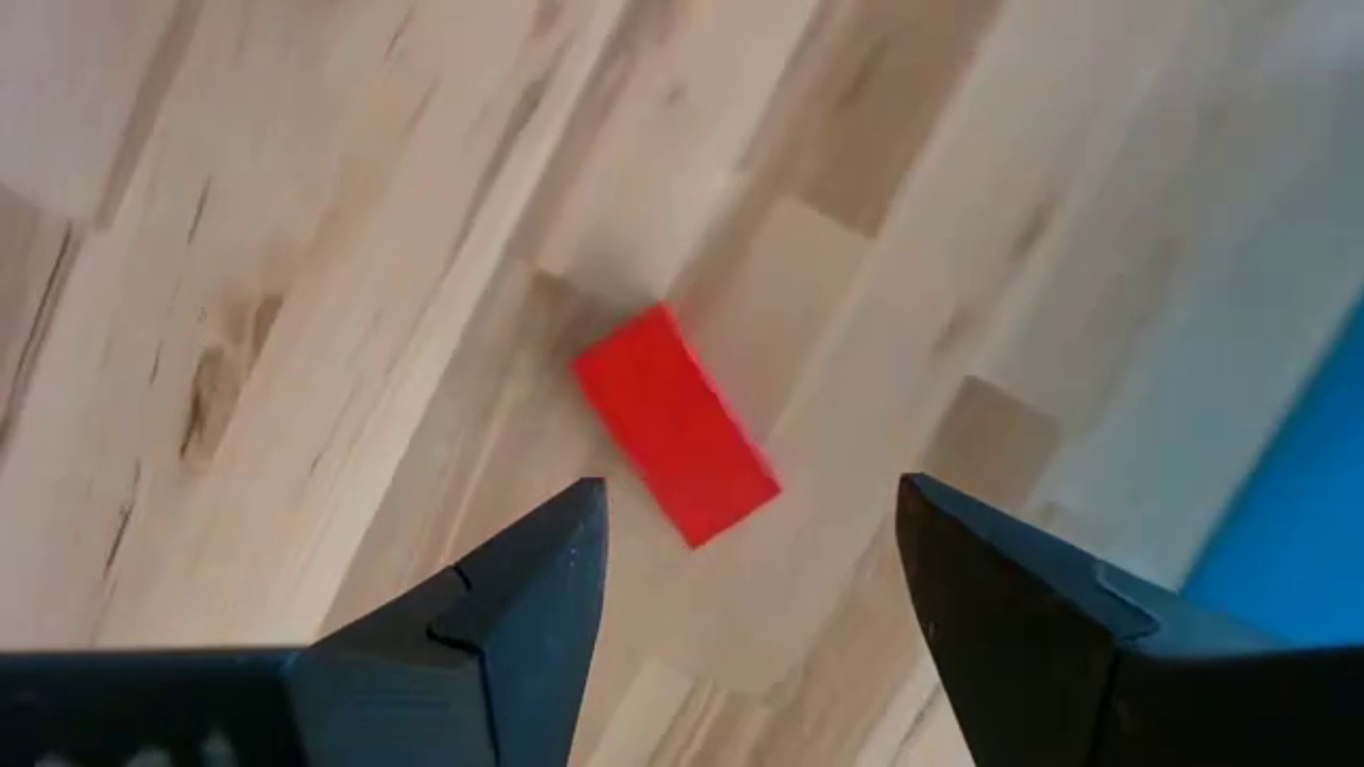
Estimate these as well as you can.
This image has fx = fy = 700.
1. gripper aperture needed for the red bar block in millimeters?
29 mm
2. Give me the range from the camera to the red bar block.
(A) 350 mm
(B) 184 mm
(C) 96 mm
(D) 668 mm
(B)
3. Tell me the actual length of the red bar block.
(A) 61 mm
(B) 129 mm
(A)
